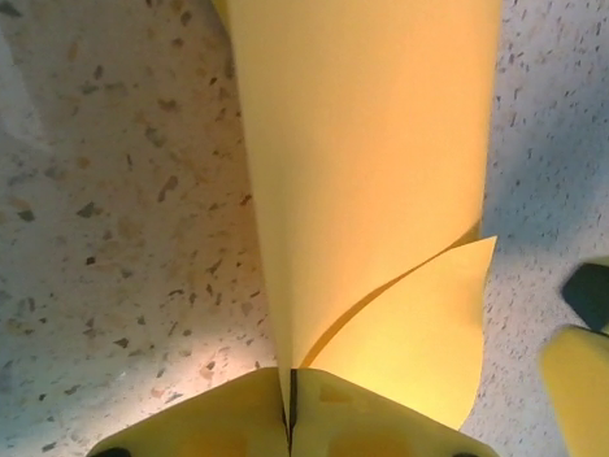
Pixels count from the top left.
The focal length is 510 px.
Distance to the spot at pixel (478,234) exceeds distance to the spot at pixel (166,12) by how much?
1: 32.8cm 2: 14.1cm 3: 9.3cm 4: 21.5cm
3
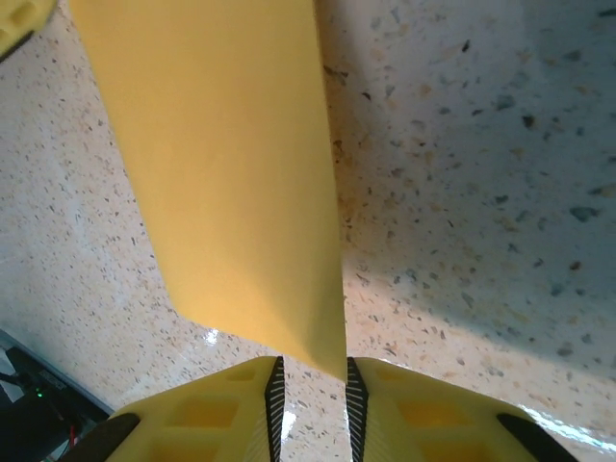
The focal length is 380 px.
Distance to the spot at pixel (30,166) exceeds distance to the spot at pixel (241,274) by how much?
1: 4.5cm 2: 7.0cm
2
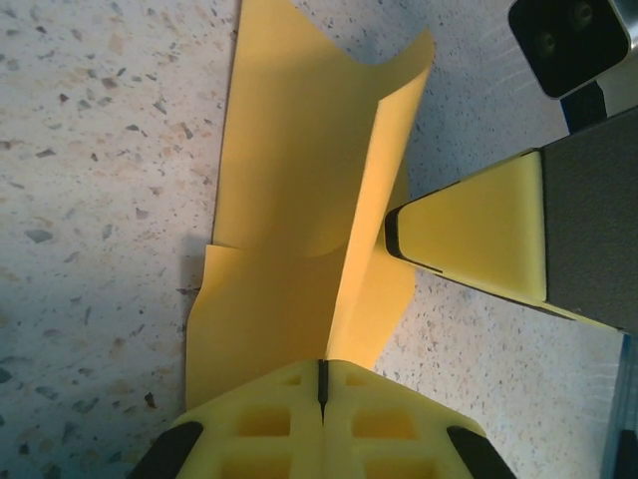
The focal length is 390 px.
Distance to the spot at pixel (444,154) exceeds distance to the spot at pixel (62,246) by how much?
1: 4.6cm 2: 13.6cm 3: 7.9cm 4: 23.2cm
2
